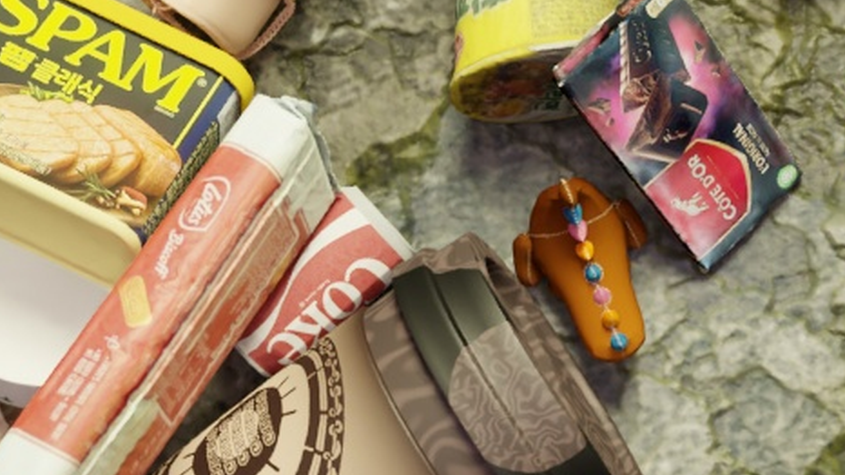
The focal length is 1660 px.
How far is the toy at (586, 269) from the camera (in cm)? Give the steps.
Endpoints: (592, 183), (593, 357)
Real size ≈ 8.5 cm
Size in pixels = √((593 − 592)² + (357 − 183)²) = 174 px
Depth = focal length × real size / size in pixels = 1660 × 8.5 / 174 = 81.1 cm
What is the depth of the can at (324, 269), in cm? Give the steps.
Endpoints: (382, 214), (256, 371)
Real size ≈ 10.2 cm
Size in pixels = √((382 − 256)² + (371 − 214)²) = 201 px
Depth = focal length × real size / size in pixels = 1660 × 10.2 / 201 = 84.2 cm
